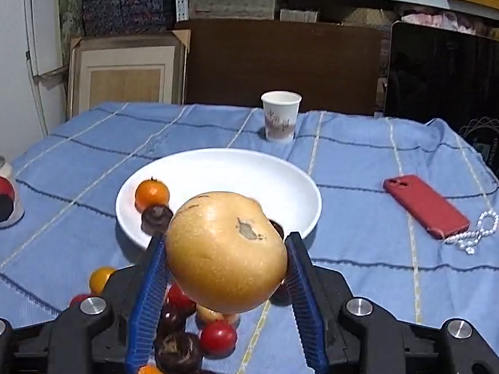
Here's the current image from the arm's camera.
What depth would a depth sensor at the camera report for the large yellow-tan melon-like fruit at column 226, row 251, in cm?
about 9.8 cm
Width across the large yellow-tan melon-like fruit at column 226, row 251, please. (in cm)
about 3.6 cm
